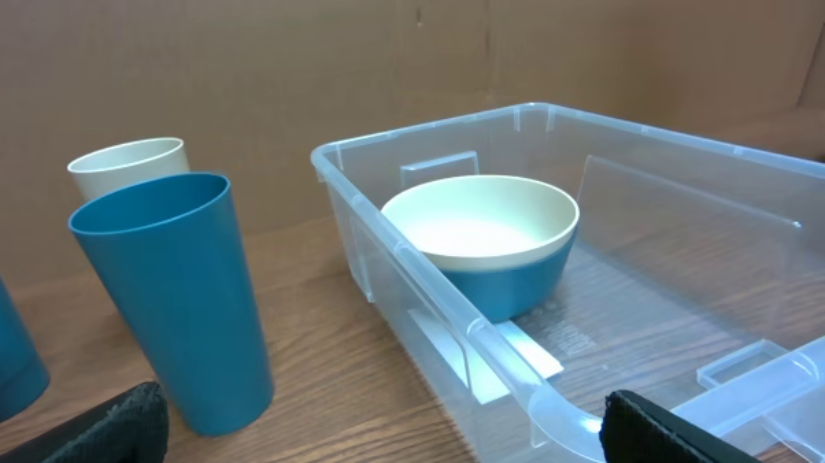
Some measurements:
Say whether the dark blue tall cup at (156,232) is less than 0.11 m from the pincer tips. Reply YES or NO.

NO.

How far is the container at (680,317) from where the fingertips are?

The fingertips are 0.361 m from the container at (680,317).

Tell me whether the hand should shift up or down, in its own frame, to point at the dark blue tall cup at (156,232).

To aim directly at the dark blue tall cup at (156,232), the end effector must shift, in its own frame, down.

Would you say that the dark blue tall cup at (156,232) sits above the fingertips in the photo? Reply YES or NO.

YES.

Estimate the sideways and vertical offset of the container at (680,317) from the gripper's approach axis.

In the tool frame, pointing the fingers straight at the container at (680,317) calls for a shift of 0.240 m right and 0.139 m down.

